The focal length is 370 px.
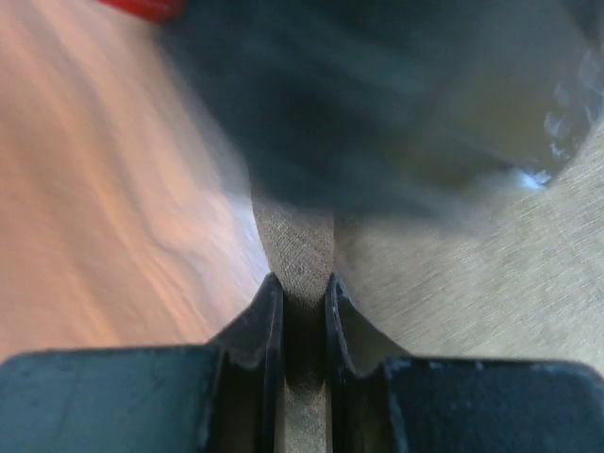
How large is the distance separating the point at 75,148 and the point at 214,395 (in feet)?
0.539

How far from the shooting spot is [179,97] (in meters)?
0.153

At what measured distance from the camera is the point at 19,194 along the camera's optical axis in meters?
0.175

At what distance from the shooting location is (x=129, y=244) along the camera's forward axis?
17.6 cm

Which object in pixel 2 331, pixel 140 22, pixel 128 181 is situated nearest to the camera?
pixel 140 22

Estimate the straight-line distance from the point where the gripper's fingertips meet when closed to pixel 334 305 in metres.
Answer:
0.045

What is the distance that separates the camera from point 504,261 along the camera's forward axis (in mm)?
156

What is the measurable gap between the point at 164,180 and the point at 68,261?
6.9 cm

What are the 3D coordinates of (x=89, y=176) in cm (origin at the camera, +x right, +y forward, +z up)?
(-10.1, 16.8, 2.6)

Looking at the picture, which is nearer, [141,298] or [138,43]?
[138,43]

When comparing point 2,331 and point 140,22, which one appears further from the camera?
point 2,331

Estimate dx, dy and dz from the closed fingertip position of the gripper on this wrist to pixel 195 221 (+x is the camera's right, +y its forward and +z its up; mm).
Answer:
(-50, 19, 23)

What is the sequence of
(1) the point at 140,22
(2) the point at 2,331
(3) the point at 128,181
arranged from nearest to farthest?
1. (1) the point at 140,22
2. (3) the point at 128,181
3. (2) the point at 2,331

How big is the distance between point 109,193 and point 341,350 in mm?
144

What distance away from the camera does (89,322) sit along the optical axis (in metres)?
0.192

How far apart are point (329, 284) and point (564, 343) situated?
0.118 meters

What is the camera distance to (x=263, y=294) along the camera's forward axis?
11.5cm

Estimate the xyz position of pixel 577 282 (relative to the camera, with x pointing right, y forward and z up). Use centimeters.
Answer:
(11.3, 15.6, -2.1)

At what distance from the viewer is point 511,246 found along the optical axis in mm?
154

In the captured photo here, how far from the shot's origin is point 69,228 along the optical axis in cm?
17.7

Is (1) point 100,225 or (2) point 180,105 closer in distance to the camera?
(2) point 180,105

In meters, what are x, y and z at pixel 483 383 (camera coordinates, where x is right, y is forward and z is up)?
(0.015, 0.032, -0.013)

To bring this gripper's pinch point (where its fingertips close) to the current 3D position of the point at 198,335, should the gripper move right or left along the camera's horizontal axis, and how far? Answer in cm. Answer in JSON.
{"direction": "left", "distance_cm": 5.4}

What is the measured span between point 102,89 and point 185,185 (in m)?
0.052

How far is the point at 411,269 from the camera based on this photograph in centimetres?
16.3

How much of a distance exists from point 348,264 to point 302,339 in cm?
5.0

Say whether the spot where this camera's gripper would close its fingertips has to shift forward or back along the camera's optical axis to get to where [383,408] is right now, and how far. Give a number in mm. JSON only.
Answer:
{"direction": "back", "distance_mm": 107}
